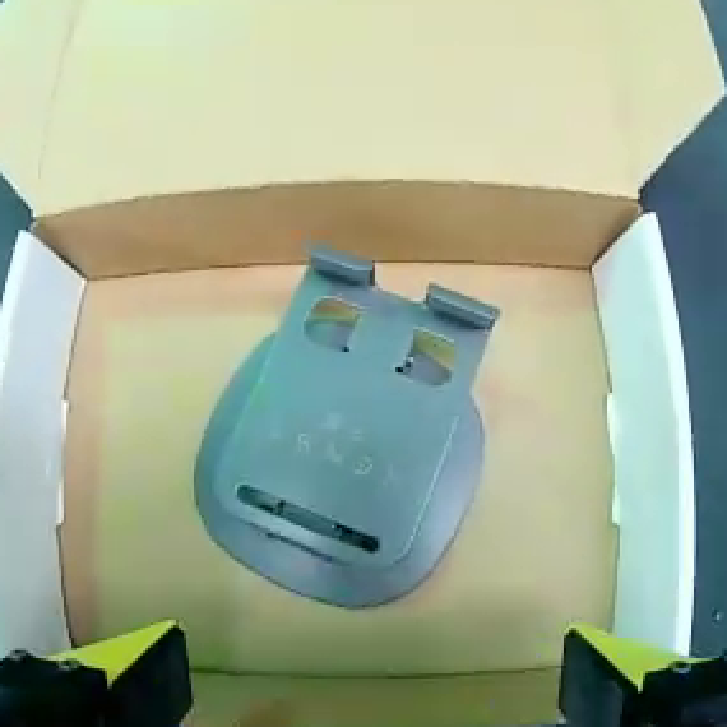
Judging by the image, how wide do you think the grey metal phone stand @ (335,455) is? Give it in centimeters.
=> 8.2 centimeters
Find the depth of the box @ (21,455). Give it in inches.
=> 5.6 inches
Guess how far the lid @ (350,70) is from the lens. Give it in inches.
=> 5.1 inches
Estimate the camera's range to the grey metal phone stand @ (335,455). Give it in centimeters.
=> 14.5 centimeters
